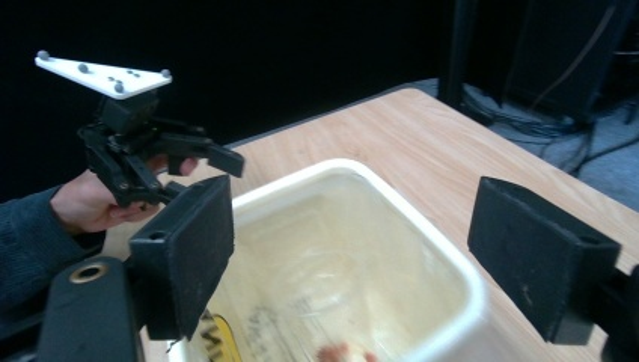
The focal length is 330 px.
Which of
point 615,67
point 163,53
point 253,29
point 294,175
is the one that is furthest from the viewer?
point 615,67

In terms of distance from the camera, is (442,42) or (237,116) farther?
(442,42)

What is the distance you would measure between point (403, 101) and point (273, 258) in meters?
0.435

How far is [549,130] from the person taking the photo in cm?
144.7

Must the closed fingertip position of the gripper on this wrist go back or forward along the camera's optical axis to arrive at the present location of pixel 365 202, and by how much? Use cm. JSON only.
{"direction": "forward", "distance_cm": 14.1}

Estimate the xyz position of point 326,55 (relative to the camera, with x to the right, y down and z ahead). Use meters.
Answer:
(0.023, -0.396, 1.033)

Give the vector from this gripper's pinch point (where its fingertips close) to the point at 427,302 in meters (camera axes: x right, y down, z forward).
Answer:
(0.064, 0.075, 0.108)

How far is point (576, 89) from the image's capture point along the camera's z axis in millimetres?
1277

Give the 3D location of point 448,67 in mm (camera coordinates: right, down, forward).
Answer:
(538, -472, 1356)

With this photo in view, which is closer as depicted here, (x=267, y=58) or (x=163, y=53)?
(x=163, y=53)

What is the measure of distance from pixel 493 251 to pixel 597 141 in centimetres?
170.7

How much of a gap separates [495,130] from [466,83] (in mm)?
280

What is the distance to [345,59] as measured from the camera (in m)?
1.078

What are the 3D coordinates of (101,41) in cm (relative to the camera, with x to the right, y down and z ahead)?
(-49.3, -31.6, 73.8)

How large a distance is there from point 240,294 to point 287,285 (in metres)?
0.047

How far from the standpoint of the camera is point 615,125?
1.420 meters

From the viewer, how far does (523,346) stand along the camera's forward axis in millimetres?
272

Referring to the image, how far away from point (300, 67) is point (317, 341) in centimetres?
87.0

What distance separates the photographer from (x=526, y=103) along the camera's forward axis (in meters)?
1.434

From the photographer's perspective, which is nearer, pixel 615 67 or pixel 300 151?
pixel 300 151

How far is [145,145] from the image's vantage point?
0.305 meters

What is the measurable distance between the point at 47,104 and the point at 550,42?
1.646 meters

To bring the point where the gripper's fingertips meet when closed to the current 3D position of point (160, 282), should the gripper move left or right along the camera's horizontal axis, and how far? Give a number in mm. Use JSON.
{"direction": "left", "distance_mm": 39}

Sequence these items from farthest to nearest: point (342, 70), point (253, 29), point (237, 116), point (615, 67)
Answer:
point (615, 67) → point (342, 70) → point (237, 116) → point (253, 29)

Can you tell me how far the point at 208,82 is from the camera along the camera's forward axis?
894 millimetres

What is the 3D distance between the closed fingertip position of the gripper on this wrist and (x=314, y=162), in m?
0.401

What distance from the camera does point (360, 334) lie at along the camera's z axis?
0.963 feet
